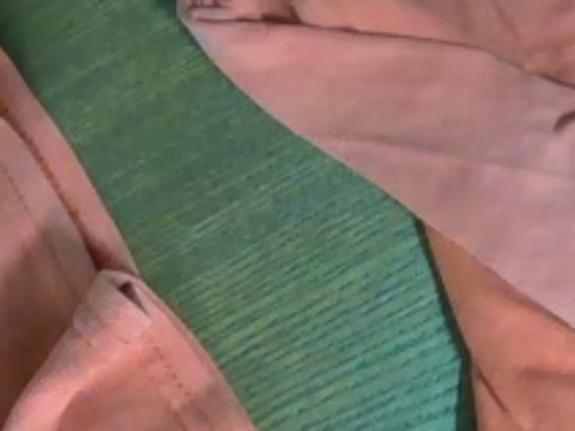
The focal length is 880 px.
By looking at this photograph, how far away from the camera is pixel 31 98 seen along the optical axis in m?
0.238

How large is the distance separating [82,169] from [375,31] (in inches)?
3.43

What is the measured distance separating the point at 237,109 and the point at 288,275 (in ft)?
0.155

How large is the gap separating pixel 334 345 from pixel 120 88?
9.2cm

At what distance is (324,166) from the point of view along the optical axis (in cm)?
24.0

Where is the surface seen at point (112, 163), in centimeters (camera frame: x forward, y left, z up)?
(24.0, 4.8, 1.4)

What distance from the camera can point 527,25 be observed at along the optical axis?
235mm

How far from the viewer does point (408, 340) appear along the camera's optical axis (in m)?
0.243

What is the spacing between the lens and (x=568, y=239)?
230 millimetres

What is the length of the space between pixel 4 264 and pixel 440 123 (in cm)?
12.4

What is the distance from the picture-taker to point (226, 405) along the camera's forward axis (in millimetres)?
240

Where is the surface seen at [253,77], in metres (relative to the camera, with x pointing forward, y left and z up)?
(0.232, 0.009, 0.037)

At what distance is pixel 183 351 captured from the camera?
0.238 m

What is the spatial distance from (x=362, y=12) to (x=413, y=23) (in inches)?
0.54

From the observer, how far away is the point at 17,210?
23.9 cm

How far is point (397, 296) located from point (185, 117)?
0.248ft

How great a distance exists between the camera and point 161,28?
0.781 feet

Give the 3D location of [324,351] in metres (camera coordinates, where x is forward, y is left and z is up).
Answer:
(0.243, -0.010, -0.037)
